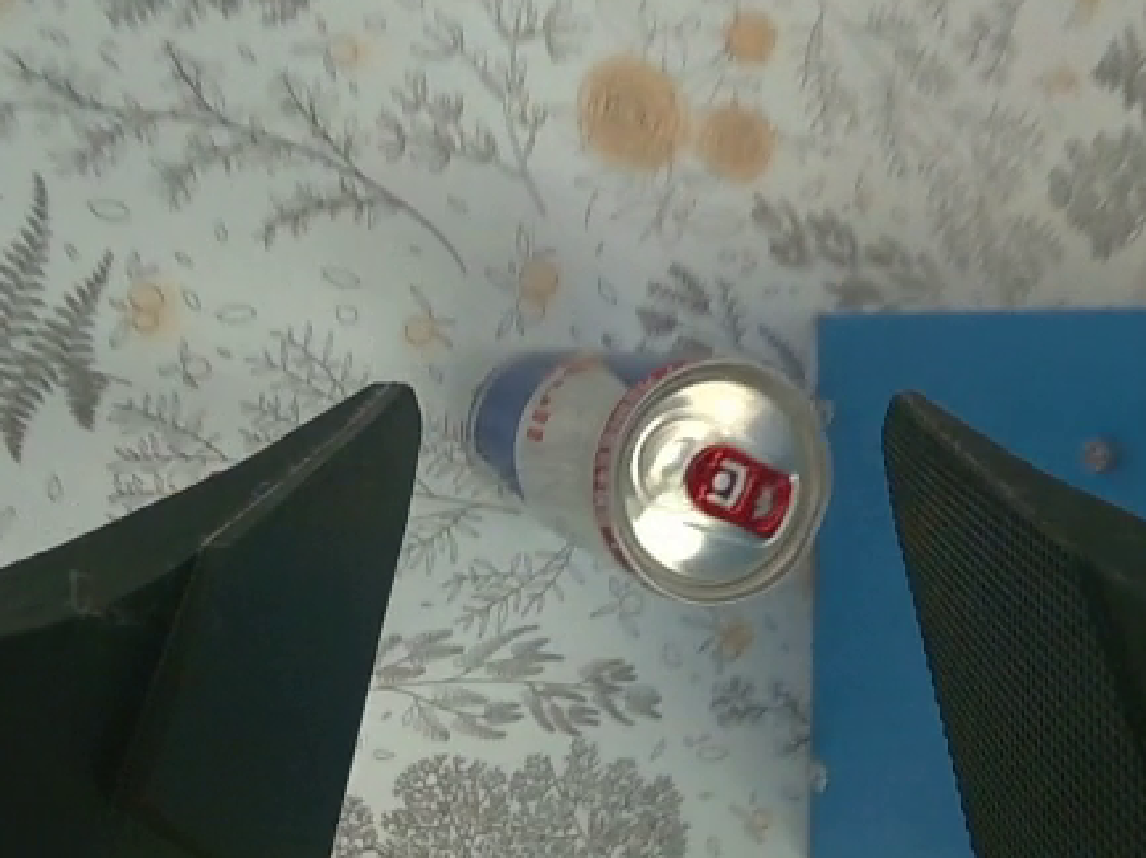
Check whether the width of the can is under 2cm. Answer yes or no.
Answer: No.
Camera-to-can range?
Answer: 21.4cm.
